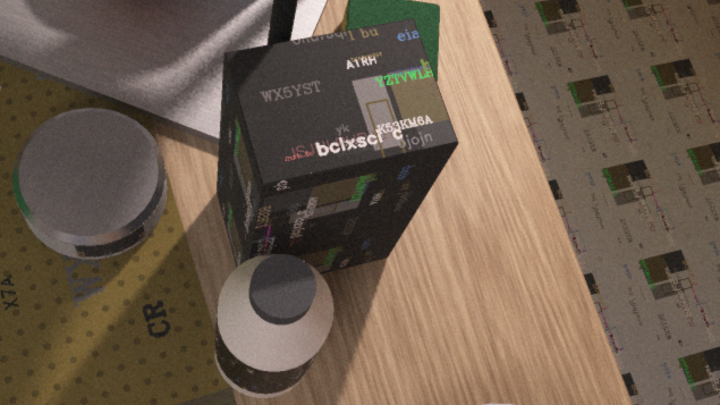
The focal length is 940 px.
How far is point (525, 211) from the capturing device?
2.000ft

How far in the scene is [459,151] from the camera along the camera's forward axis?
618 millimetres

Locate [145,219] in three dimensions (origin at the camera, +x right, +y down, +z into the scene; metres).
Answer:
(-0.122, 0.010, 0.533)

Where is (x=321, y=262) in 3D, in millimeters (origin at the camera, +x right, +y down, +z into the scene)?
(-22, 35, 546)

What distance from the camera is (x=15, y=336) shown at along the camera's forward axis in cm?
52.9

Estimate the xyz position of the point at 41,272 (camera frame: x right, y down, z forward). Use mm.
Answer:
(-185, 41, 544)

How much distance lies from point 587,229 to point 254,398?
0.986 m

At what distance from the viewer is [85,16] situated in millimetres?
597

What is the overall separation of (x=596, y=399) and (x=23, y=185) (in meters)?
0.359

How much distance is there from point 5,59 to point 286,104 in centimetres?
25.5

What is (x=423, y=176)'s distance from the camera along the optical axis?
454 millimetres

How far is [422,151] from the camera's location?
0.420m

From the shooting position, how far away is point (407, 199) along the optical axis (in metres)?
0.480

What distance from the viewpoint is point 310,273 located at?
430 millimetres

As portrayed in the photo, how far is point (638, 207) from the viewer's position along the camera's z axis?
1.462 meters
